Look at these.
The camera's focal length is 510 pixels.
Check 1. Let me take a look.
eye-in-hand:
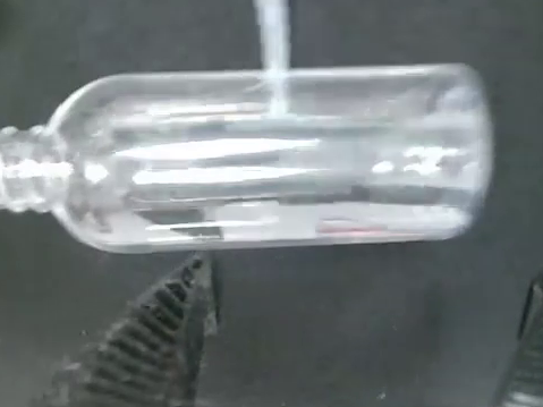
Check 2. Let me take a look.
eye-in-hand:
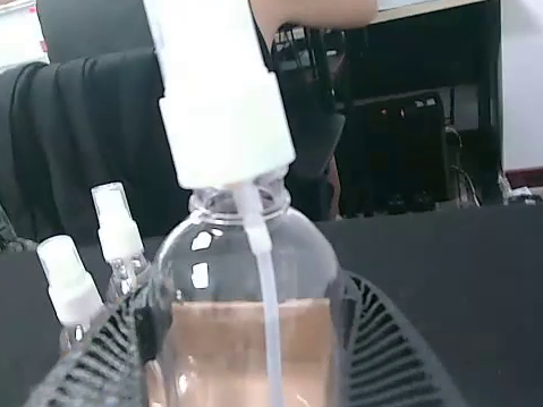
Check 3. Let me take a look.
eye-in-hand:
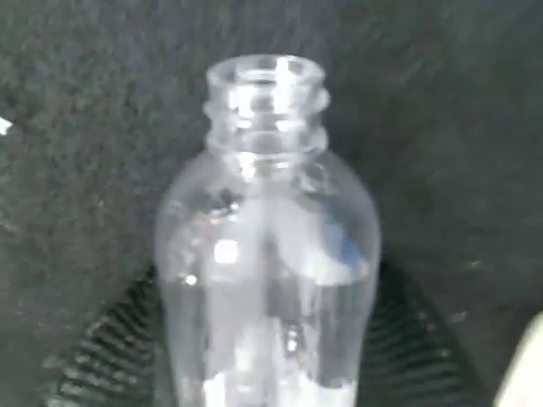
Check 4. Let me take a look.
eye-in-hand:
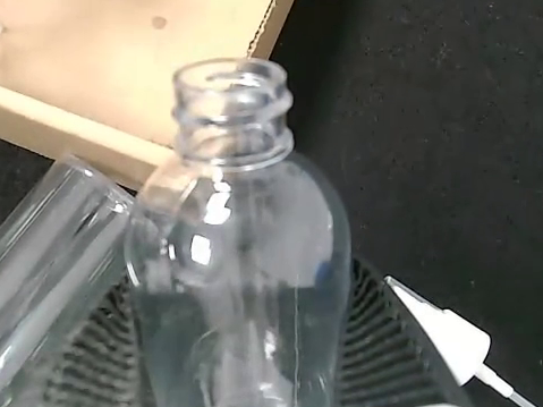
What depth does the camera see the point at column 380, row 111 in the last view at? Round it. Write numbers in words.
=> twenty-two centimetres
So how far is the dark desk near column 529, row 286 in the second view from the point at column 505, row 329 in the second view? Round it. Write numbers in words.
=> four centimetres
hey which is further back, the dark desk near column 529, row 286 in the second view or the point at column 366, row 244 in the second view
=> the point at column 366, row 244 in the second view
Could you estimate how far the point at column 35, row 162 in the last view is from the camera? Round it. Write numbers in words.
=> twenty-one centimetres
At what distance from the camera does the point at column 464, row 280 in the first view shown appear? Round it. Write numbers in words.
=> seventeen centimetres
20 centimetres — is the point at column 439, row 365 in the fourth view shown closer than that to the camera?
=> yes
